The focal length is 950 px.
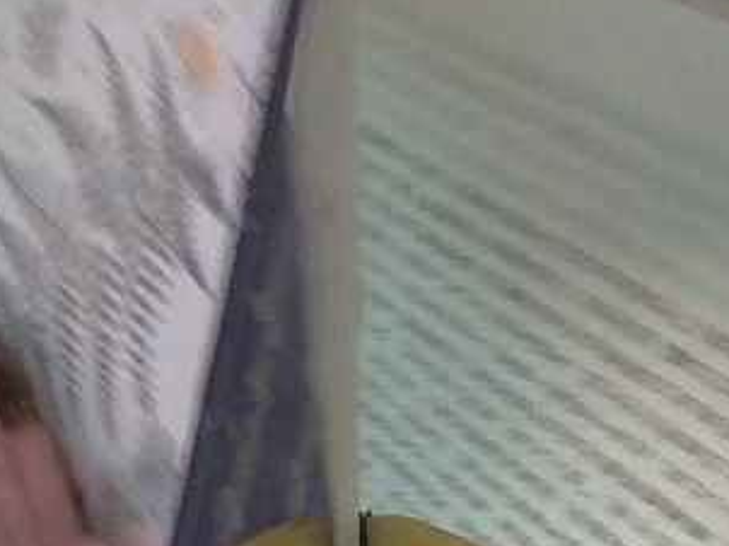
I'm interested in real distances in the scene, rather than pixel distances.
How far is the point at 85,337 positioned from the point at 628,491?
0.547ft

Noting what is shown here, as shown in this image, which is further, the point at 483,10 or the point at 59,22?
the point at 59,22

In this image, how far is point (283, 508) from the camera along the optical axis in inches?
7.86

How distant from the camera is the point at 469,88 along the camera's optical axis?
0.496ft

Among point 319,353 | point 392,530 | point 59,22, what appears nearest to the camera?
point 392,530

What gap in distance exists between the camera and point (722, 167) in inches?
4.92

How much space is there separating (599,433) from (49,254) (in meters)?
0.181

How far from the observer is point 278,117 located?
7.34 inches

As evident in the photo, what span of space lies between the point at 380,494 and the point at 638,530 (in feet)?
0.172

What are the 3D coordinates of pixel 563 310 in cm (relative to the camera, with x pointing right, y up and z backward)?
(3.0, -0.6, -14.5)

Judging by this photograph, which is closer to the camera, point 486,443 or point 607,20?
point 607,20

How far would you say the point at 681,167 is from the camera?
129 millimetres

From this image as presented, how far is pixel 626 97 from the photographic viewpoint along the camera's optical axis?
133 mm

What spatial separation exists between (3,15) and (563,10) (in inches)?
7.60

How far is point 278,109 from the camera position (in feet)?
0.611

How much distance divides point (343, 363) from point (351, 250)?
0.072ft

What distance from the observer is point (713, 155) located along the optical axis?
12.6cm

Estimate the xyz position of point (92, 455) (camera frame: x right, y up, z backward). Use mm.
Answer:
(-77, -51, -268)

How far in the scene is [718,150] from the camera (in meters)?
0.125

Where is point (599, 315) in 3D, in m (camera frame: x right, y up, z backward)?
(0.035, -0.006, -0.141)

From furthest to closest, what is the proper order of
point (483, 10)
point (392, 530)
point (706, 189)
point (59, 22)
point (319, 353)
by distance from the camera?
point (59, 22) → point (319, 353) → point (483, 10) → point (706, 189) → point (392, 530)

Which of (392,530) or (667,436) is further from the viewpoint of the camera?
(667,436)
